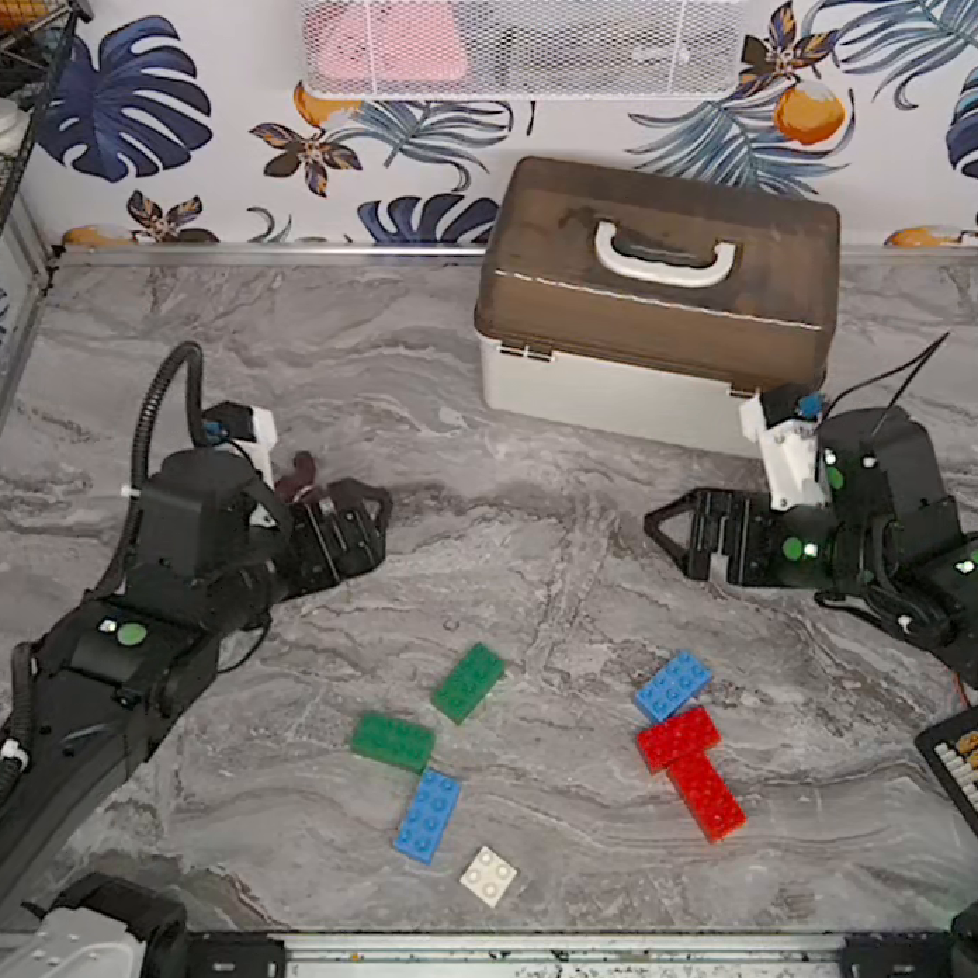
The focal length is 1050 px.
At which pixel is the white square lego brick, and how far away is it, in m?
(489, 876), 0.801 m
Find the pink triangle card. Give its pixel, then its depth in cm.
(388, 33), 89.0 cm
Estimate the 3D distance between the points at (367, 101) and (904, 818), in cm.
84.4
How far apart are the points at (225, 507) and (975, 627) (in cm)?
43.1
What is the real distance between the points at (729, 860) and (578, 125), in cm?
73.3
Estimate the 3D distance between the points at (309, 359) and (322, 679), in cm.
36.5
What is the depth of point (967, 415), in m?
1.095
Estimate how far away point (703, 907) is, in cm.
80.5
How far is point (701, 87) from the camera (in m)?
0.937
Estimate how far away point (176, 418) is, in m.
1.096
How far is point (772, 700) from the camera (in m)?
0.904
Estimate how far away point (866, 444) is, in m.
0.638
